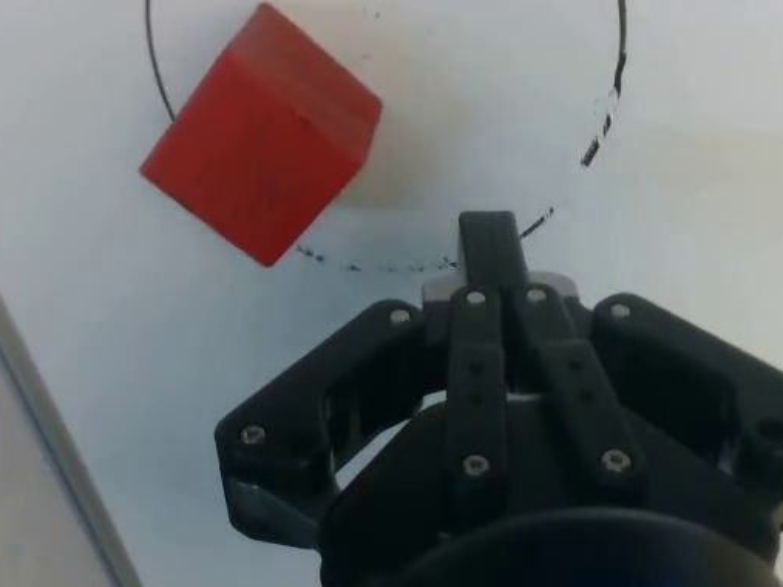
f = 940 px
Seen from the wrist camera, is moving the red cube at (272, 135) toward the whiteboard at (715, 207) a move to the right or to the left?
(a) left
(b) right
b
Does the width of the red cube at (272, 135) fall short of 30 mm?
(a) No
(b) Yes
a
